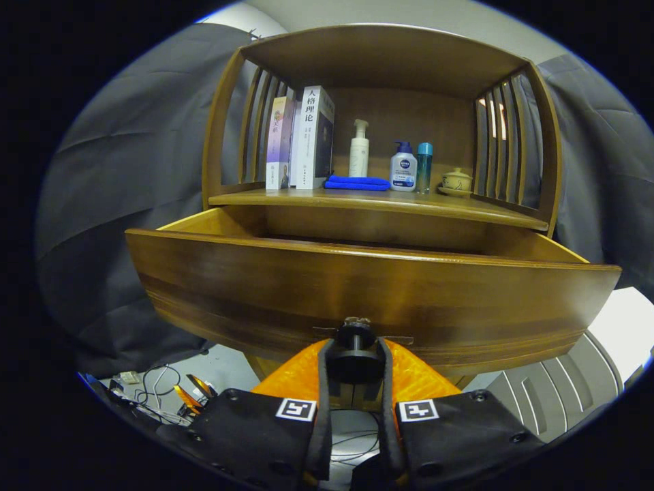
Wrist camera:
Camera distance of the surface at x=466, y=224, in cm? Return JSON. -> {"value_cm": 35.9}
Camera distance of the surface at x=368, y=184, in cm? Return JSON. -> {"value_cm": 43.2}
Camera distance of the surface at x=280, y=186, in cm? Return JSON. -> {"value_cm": 42.9}
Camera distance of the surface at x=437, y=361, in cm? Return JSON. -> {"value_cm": 14.8}
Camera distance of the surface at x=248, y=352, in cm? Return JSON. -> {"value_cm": 18.4}
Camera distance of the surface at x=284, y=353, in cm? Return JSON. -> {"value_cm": 17.4}
